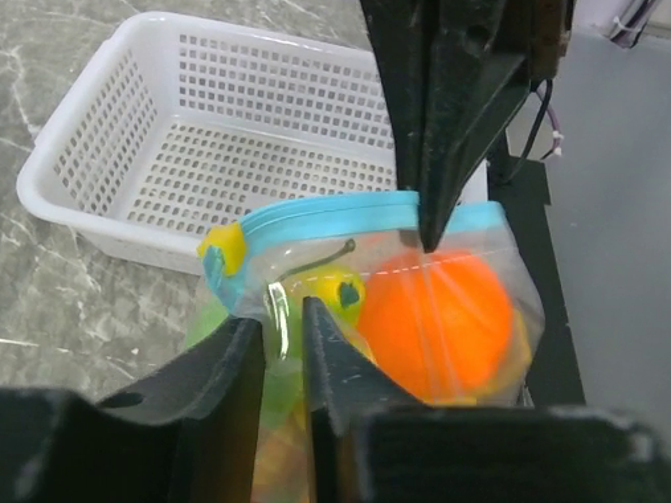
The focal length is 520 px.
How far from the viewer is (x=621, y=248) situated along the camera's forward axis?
557 mm

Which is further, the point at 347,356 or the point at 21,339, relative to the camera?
the point at 21,339

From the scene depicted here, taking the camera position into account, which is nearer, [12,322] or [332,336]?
[332,336]

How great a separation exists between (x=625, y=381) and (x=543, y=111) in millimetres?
305

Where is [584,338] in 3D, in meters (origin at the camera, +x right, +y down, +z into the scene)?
(0.227, 0.079, 0.486)

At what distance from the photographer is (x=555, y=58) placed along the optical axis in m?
0.194

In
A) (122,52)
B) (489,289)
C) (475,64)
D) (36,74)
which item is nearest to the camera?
(475,64)

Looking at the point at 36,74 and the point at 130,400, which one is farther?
the point at 36,74

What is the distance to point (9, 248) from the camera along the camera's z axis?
0.442m

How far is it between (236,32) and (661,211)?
50.3cm

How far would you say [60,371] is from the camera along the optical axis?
0.391 m

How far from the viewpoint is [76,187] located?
0.415 m

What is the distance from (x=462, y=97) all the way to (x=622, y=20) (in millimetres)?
789

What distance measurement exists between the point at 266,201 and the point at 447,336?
0.334 meters

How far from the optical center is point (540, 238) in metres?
0.545

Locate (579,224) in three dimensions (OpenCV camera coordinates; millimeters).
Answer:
(260, -29, 567)

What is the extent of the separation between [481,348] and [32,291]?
14.87 inches

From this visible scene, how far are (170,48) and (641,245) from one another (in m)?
0.531

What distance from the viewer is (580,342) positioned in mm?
482

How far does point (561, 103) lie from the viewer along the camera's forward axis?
68.9 cm

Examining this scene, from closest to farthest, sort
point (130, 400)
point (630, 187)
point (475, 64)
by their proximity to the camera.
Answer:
point (130, 400) → point (475, 64) → point (630, 187)

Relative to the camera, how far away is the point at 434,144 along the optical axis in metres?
0.175

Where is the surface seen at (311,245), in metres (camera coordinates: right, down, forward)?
(-0.008, -0.002, 0.170)
